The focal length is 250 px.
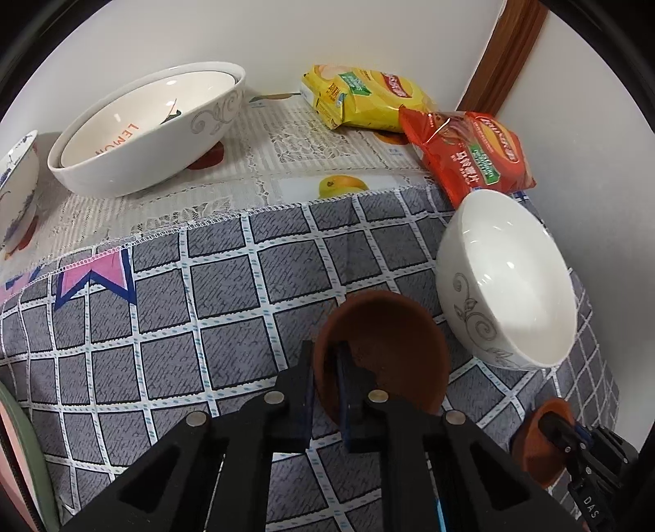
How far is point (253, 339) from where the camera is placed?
0.131m

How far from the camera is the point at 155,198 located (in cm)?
15.6

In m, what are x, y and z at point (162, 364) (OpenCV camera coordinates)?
(-0.089, 0.045, 0.115)

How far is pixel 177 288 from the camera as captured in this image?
0.432ft

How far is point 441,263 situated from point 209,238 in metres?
0.142

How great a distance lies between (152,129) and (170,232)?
0.070 metres

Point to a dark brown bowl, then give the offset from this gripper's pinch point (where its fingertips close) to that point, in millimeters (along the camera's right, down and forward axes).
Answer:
[393, 344], offset (39, -2, 1)

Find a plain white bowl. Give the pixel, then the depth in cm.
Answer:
[512, 278], 15.7 cm

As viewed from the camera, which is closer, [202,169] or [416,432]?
[416,432]

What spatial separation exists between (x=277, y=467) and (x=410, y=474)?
0.287 ft

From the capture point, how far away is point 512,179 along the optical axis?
18.9 cm

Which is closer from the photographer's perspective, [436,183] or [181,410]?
[181,410]

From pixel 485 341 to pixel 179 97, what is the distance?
35.0cm

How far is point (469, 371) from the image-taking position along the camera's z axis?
0.469ft

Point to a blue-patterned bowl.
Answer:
(16, 192)

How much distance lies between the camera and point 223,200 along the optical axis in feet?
0.524

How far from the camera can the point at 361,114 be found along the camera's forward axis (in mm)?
211

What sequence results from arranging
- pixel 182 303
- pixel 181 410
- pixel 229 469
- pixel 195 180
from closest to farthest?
pixel 229 469 → pixel 181 410 → pixel 182 303 → pixel 195 180

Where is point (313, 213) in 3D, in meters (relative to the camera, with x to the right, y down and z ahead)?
(-0.006, -0.049, 0.167)

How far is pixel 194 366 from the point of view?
119 millimetres
